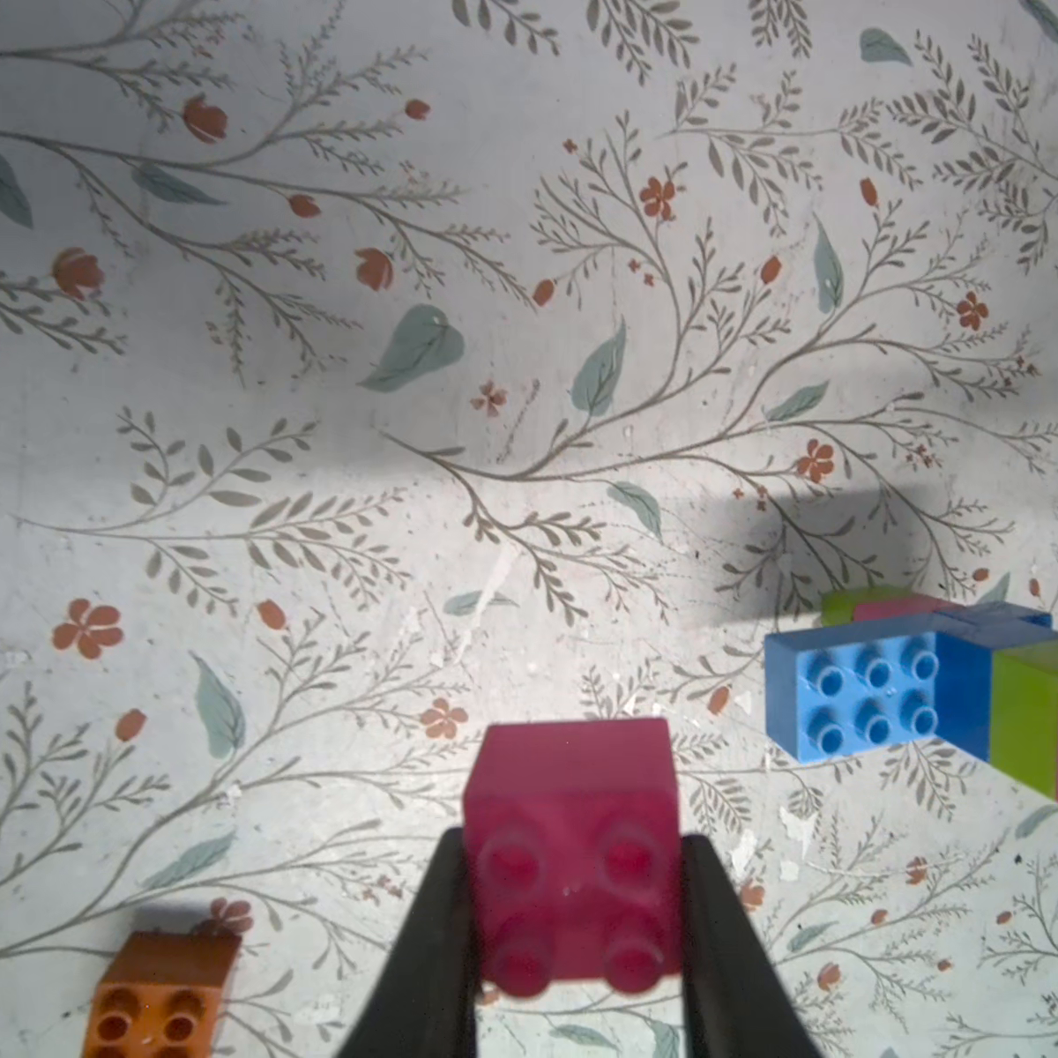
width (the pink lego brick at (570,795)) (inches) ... 1
